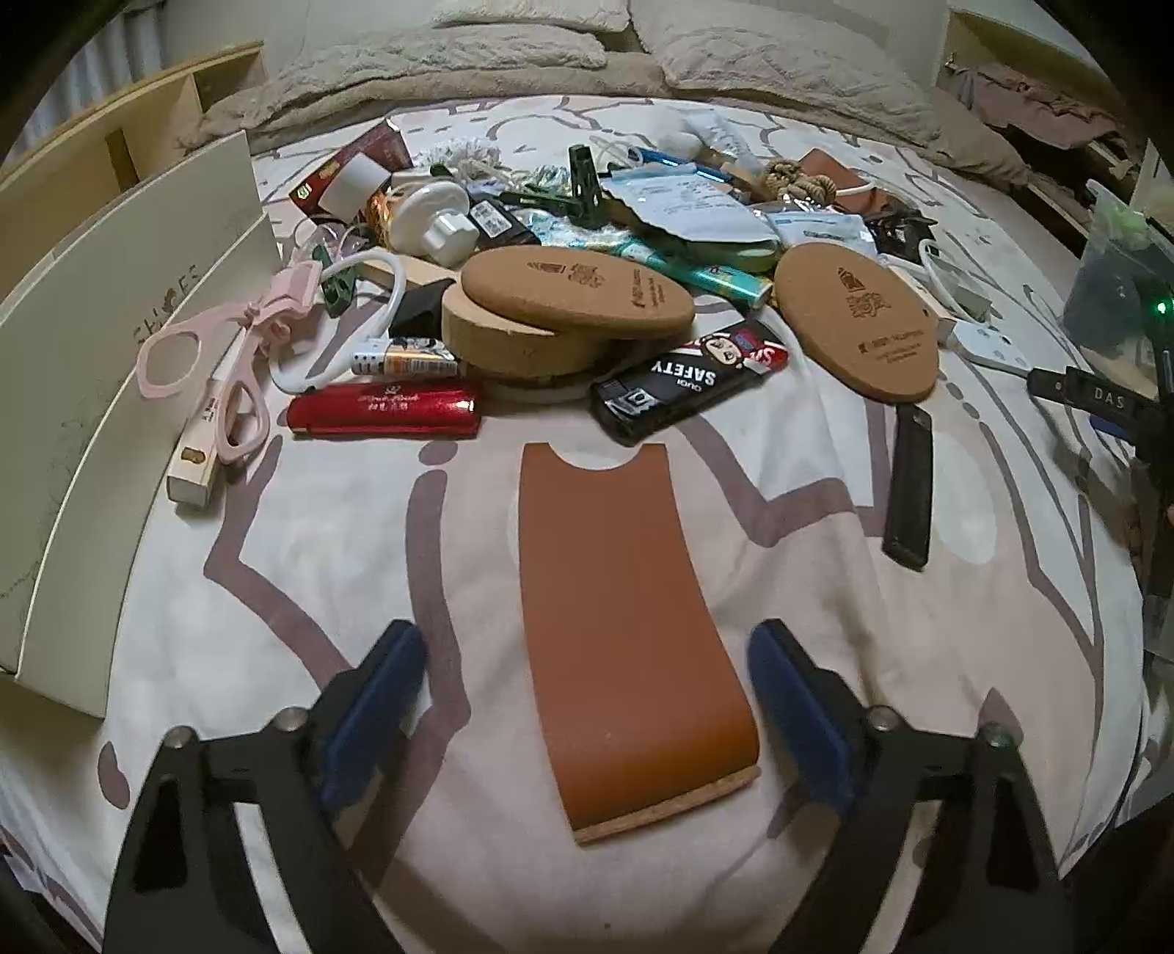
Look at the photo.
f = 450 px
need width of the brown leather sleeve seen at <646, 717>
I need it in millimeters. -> Something like 45 mm.
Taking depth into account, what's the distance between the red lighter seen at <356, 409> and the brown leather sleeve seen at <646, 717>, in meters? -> roughly 0.14 m
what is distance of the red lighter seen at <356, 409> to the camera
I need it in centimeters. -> Maybe 15 cm.
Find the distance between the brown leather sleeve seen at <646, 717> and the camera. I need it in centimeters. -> Roughly 9 cm.
